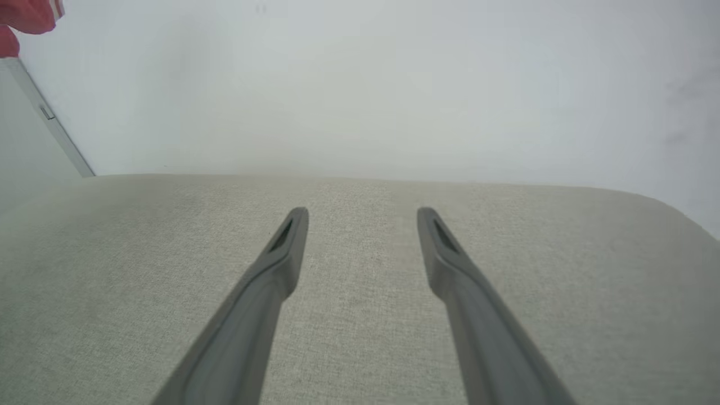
Euclidean point [464, 273]–point [547, 217] (m) = 0.328
distance from point [398, 358] to point [639, 242] (m) = 0.303
point [446, 358] → point [190, 318] length (m) = 0.220
range delta point [547, 217] minus point [190, 318] (m) = 0.091
point [446, 358] range from camera (m) = 0.203
point [372, 144] distance from viewpoint (m) = 0.576
